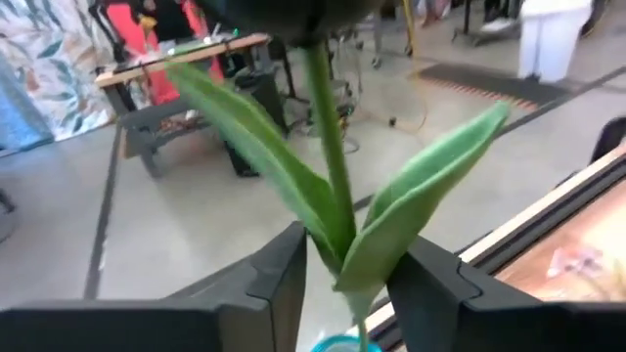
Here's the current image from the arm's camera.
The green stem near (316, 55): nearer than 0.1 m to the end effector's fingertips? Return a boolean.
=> true
